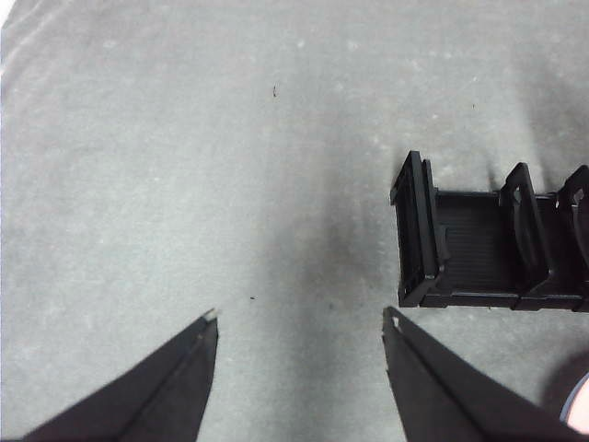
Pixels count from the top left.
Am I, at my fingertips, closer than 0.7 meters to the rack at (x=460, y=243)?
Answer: yes
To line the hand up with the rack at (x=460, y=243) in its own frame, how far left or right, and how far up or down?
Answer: right 0.153 meters; down 0.092 meters
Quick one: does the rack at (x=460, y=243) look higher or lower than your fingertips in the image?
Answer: higher
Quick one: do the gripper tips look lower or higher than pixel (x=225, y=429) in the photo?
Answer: higher
